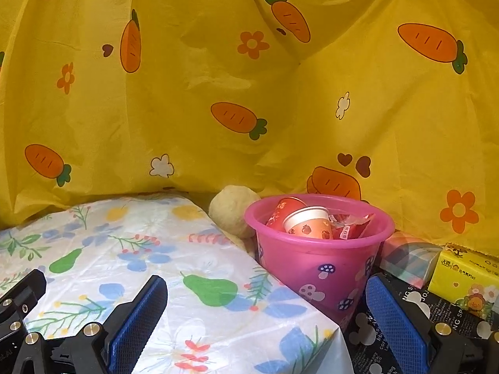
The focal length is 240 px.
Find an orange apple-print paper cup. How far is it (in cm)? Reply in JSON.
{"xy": [309, 221], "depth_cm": 33.2}
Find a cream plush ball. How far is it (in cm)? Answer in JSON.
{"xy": [228, 207], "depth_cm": 58.1}
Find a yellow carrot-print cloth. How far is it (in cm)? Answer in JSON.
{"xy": [414, 85], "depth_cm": 36.8}
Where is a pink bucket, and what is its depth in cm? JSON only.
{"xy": [329, 273], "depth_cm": 31.0}
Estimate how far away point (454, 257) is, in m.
0.33
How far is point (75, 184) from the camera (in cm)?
50.3
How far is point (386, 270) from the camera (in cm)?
43.7
